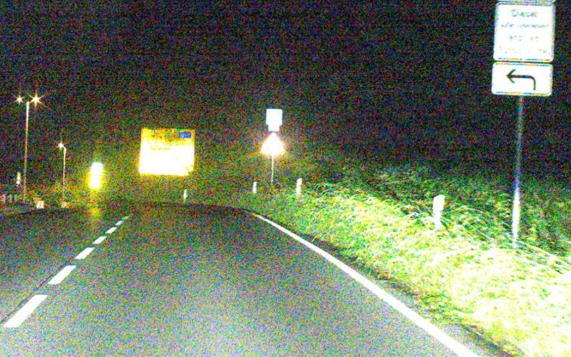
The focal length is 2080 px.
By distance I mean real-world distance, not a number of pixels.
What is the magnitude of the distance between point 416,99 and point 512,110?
21.4ft

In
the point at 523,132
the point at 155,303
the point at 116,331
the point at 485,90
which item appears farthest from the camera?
the point at 523,132

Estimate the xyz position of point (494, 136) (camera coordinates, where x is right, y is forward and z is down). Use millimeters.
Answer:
(2663, 26591, -522)

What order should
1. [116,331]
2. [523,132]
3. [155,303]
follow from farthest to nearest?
[523,132] > [155,303] > [116,331]

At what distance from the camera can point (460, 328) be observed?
18.0 meters

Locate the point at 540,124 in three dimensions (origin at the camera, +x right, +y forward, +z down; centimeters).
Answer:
(333, 2724, -71)

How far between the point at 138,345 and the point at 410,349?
7.01 feet

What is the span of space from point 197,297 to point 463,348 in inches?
233

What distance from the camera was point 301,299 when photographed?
21219mm

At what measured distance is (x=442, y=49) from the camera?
98.2 feet

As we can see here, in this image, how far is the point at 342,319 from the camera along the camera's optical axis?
745 inches

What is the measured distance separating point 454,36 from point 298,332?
1252 centimetres

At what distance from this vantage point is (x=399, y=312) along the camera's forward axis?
1969 cm

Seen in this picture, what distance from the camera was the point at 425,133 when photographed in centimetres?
3427

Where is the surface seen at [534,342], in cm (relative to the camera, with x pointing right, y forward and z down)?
(190, 1591, 124)

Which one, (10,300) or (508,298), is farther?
(10,300)

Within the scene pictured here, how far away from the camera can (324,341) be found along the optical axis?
658 inches

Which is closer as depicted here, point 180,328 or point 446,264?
point 180,328

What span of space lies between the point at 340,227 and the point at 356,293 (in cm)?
1545

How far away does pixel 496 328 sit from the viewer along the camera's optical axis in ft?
58.0

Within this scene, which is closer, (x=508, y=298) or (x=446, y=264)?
(x=508, y=298)

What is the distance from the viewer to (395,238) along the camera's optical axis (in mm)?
25467

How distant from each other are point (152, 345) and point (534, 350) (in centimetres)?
299
